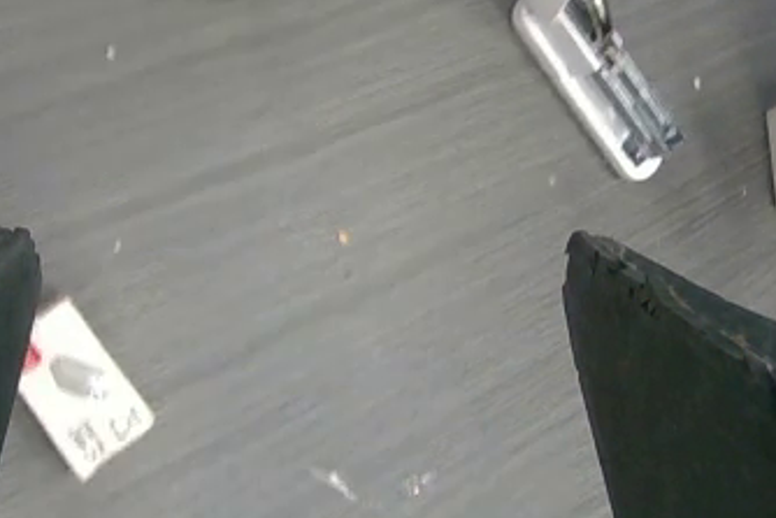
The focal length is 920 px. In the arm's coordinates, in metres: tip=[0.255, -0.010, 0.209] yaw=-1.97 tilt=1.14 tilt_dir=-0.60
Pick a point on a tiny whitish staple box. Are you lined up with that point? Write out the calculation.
Tiny whitish staple box: pixel (75, 389)
Where the gripper would land if it went straight down: (82, 303)
Offset right in the picture: about -0.003 m
Offset up in the picture: about -0.029 m
Picture right, in the arm's axes = (cos(yaw), sin(yaw)) = (cos(-1.97), sin(-1.97)) = (-0.389, -0.921)
Picture up, in the arm's axes = (-sin(yaw), cos(yaw)) = (0.921, -0.389)
Move = offset right * picture right + offset up * picture up = -0.003 * (-0.389, -0.921) + (-0.029) * (0.921, -0.389) = (-0.026, 0.014) m
New position = tip + move = (0.255, -0.010) + (-0.026, 0.014) = (0.229, 0.004) m
Length of the move = sqrt((-0.026)^2 + 0.014^2) = 0.030 m
Lined up (within 0.02 m)? 0.030 >= 0.02, so no
